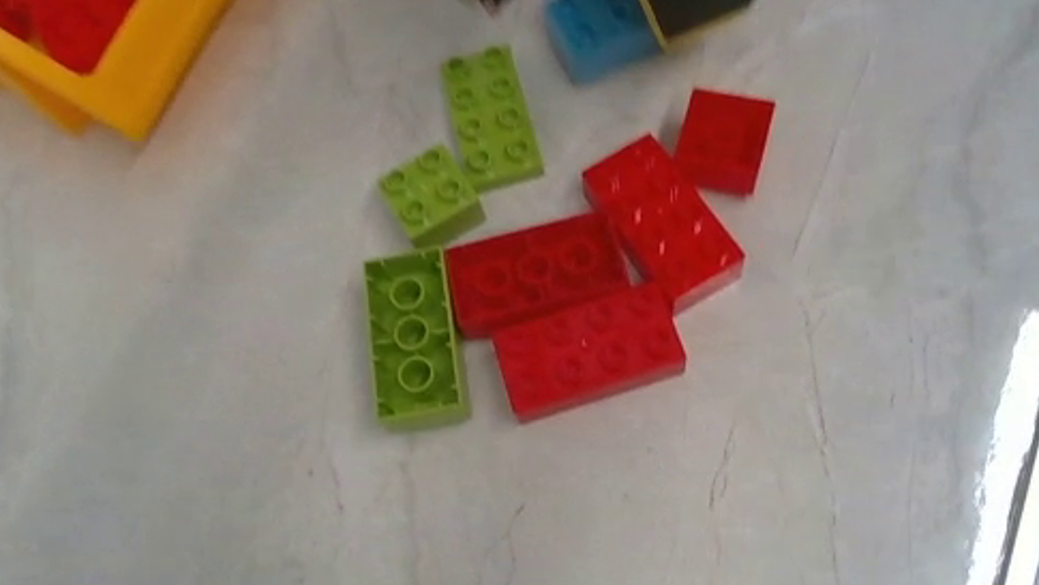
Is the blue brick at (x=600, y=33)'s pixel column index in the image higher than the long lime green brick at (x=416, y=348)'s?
yes
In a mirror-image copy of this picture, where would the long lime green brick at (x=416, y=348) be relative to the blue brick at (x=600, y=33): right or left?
right
